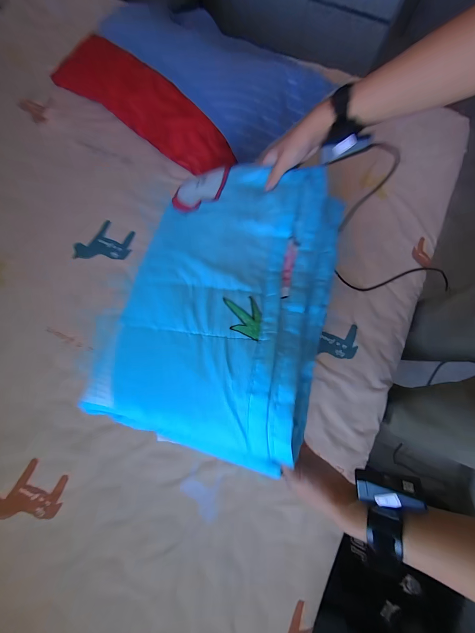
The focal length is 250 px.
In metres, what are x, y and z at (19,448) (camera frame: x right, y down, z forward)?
(-0.474, 0.287, 0.554)

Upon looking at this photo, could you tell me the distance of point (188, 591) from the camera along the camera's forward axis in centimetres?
50.4

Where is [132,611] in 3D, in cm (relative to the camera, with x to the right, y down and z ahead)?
(-19.8, 55.6, 48.0)

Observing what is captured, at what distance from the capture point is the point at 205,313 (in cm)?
36.1

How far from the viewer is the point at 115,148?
76.0 centimetres

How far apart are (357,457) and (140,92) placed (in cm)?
108.1

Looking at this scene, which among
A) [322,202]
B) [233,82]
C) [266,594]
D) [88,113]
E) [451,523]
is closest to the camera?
[451,523]

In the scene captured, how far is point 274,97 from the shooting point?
0.72 metres

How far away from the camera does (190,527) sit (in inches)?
20.74

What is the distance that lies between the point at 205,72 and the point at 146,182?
32.1 centimetres

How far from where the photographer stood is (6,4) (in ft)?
2.88

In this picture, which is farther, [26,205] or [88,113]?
[88,113]

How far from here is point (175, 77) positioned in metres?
0.67

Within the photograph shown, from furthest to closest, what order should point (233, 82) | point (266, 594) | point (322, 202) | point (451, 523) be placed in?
point (233, 82) > point (266, 594) > point (322, 202) > point (451, 523)

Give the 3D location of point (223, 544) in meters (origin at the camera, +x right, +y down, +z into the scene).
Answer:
(-0.030, 0.469, 0.523)

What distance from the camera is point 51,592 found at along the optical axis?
488mm

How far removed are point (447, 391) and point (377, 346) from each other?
0.524 ft

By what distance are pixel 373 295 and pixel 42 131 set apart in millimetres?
1056

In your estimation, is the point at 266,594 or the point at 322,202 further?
the point at 266,594

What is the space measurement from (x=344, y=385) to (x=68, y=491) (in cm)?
64.7

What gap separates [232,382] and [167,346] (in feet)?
0.36

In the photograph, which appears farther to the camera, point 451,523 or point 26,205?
point 26,205

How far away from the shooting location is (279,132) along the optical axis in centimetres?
76.4
